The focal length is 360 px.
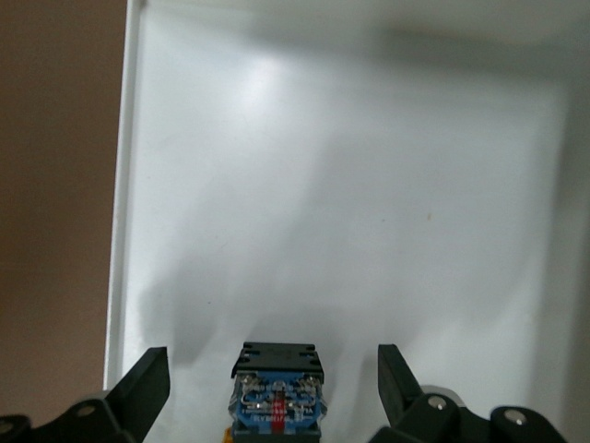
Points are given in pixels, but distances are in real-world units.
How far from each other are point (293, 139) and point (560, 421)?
0.197m

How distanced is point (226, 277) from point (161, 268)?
0.030 m

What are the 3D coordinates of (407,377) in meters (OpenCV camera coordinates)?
(0.038, 0.053, 0.121)

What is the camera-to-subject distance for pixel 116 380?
163 millimetres

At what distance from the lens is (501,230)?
174 millimetres

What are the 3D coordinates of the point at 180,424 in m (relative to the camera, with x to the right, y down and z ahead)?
(-0.057, 0.098, 0.172)

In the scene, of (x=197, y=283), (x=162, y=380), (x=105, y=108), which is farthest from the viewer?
(x=105, y=108)

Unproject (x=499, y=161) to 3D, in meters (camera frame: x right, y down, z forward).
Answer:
(0.098, -0.030, 0.173)

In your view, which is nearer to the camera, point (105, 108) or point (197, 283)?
point (197, 283)

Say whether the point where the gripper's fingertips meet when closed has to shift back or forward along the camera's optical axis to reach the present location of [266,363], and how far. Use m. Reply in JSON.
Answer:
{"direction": "back", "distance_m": 0.021}

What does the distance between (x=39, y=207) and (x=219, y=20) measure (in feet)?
0.526

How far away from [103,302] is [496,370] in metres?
0.229

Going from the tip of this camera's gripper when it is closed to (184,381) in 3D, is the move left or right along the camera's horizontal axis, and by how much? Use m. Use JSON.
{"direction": "left", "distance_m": 0.042}

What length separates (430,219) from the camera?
16.8 centimetres

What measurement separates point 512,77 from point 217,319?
183mm

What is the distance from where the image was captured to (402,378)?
4.75 inches

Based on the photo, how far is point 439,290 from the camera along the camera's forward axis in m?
0.171

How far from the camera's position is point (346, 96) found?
16.5cm

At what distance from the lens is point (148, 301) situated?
0.165 meters

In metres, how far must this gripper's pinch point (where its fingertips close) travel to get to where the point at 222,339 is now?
0.025

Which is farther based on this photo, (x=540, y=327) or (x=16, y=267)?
(x=16, y=267)

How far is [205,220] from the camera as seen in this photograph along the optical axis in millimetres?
163

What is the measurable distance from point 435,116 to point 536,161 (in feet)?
0.185

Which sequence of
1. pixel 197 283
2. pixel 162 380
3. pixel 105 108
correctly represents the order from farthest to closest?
pixel 105 108, pixel 197 283, pixel 162 380

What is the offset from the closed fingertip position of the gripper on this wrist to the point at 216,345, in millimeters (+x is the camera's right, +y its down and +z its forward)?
(-27, -2, 3)

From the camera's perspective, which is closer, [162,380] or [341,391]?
[162,380]

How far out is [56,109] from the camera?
218 millimetres
